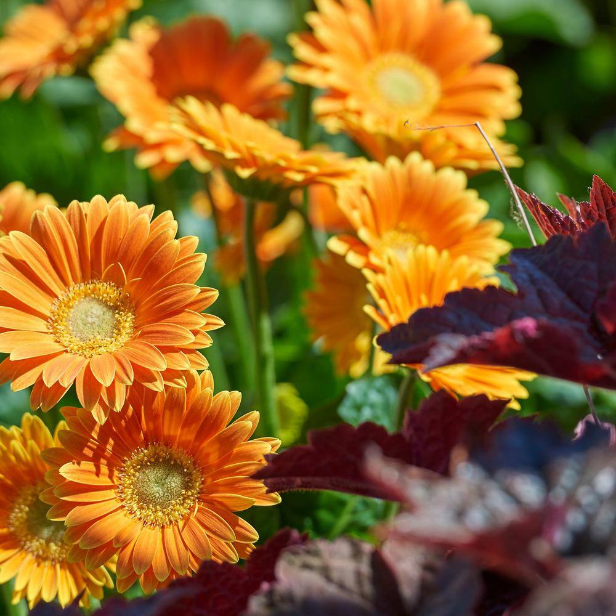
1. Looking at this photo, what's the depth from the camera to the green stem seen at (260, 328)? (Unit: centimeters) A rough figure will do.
59 centimeters
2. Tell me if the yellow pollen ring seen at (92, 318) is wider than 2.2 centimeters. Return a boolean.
true
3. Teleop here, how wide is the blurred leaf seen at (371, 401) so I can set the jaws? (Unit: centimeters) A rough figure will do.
3 centimeters
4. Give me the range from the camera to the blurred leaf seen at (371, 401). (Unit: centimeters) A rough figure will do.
60 centimeters
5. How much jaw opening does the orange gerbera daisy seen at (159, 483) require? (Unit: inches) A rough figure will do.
3 inches
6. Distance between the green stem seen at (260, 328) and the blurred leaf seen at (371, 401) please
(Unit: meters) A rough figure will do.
0.06 meters
